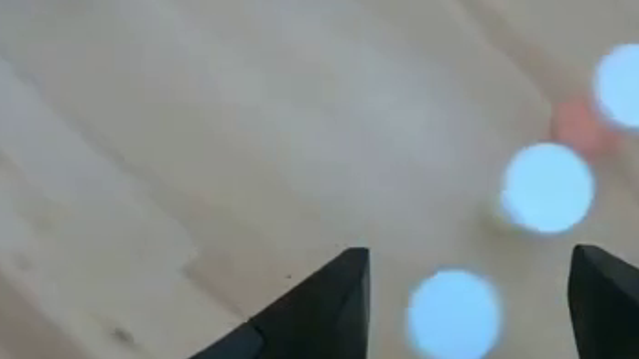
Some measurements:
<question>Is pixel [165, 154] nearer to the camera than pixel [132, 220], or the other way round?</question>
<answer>Should be pixel [165, 154].</answer>
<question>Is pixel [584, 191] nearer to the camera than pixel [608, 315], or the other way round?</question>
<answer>Should be pixel [608, 315].</answer>
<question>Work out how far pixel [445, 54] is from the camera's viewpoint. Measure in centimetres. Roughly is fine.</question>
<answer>About 24 centimeters.</answer>
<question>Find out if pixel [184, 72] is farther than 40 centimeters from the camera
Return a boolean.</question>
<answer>false</answer>
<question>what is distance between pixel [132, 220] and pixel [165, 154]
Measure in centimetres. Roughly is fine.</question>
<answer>Best guess: 17 centimeters.</answer>
